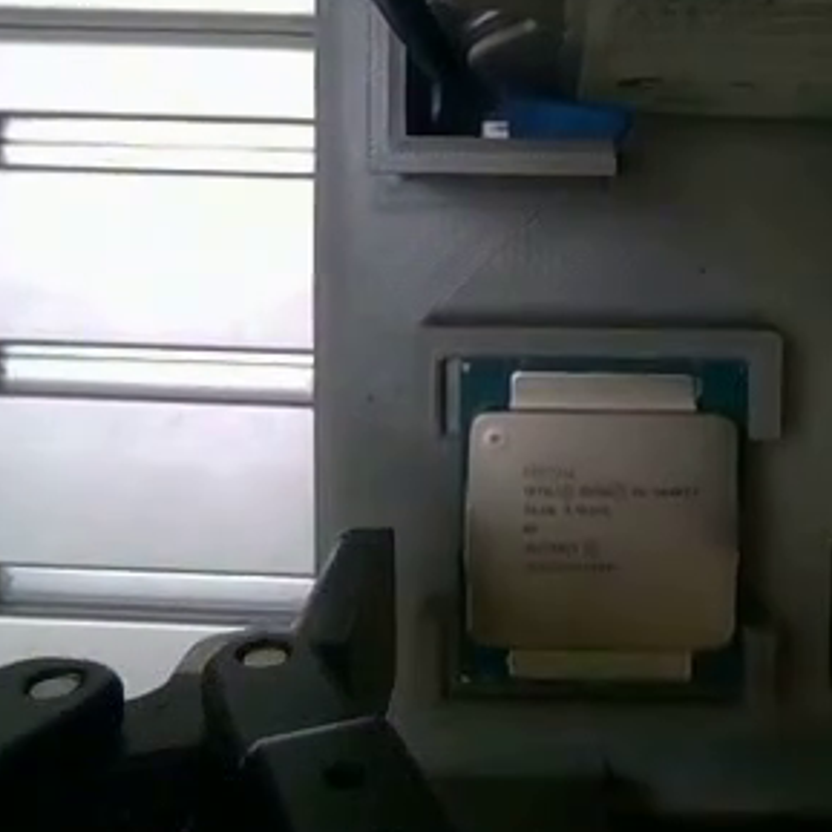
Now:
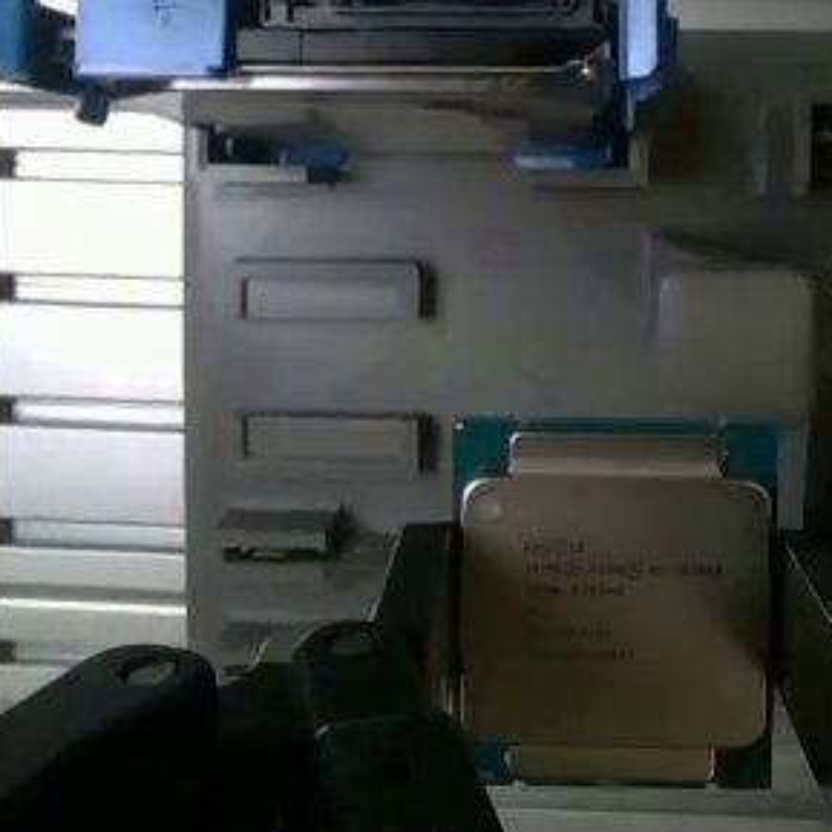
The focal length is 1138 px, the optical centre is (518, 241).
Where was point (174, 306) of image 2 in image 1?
[292, 402]
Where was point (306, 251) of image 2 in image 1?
[548, 305]
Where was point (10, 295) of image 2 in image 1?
out of view
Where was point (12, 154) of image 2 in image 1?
out of view
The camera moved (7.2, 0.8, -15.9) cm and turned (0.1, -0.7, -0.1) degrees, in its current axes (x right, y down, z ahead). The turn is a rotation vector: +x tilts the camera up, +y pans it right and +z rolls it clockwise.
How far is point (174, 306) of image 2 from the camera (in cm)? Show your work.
Same point in image 1: (292, 402)
Lens distortion: small
Corrected for the turn = (292, 402) rotated by (-0.1, 0.7, 0.1) degrees = (306, 403)
Shift in x = 306 − 174 = 132 px
Pixels from centre = 306 − 518 = -212 px
Depth = (focal length × move right − pixels from centre × move ahead) / shift = (1138 × 7.2 − (-212) × (-15.9)) / 132 = (8193.6 − 3370.8) / 132 = 4822.8 / 132 = 36.5 cm
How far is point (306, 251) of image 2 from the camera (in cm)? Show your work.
Same point in image 1: (548, 305)
Lens distortion: small
Corrected for the turn = (548, 305) rotated by (-0.1, 0.7, 0.1) degrees = (562, 307)
Shift in x = 562 − 306 = 256 px
Pixels from centre = 562 − 518 = 44 px
Depth = (focal length × move right − pixels from centre × move ahead) / shift = (1138 × 7.2 − 44 × (-15.9)) / 256 = (8193.6 − (-699.6)) / 256 = 8893.2 / 256 = 34.7 cm
